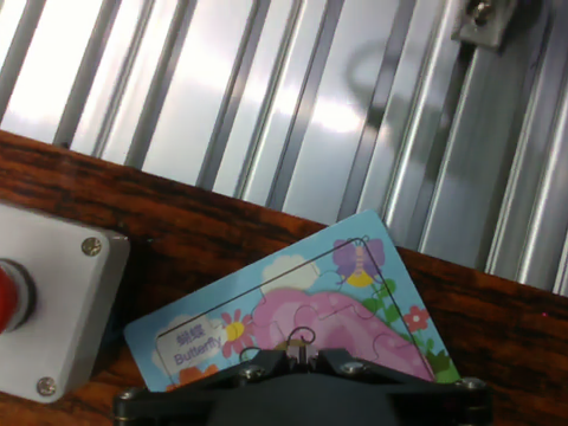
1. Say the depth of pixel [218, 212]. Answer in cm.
29.2cm from the camera.
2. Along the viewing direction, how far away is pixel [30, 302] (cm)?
I'd say 21.9cm.
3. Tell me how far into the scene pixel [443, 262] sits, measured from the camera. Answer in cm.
It's about 28.9cm away.
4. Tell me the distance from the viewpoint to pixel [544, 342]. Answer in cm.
Around 28.4cm.
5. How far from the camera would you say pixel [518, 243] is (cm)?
I'd say 29.1cm.
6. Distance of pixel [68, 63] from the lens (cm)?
Close to 30.2cm.
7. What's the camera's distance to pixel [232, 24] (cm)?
About 30.3cm from the camera.
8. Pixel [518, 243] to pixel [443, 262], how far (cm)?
About 4.4cm, straight-line.
